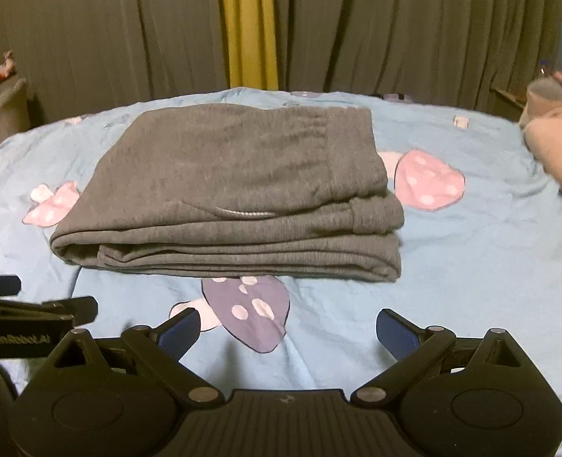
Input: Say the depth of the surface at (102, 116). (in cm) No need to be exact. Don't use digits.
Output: Fifty-three centimetres
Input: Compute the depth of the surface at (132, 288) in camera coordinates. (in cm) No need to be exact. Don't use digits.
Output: Twenty-two centimetres
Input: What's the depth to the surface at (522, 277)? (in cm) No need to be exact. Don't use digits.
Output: Twenty-one centimetres
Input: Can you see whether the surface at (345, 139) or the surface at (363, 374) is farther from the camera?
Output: The surface at (345, 139)
